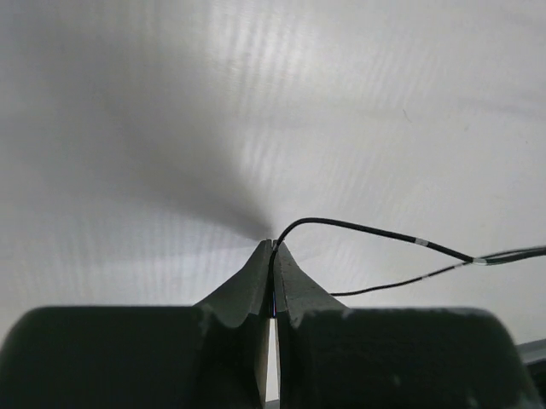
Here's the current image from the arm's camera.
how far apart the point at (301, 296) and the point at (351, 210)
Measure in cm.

Approximately 8.9 cm

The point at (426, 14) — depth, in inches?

Approximately 4.9 in

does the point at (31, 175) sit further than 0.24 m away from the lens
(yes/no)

No

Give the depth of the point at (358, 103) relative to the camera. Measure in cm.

Approximately 13.5 cm

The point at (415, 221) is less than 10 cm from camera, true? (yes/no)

No

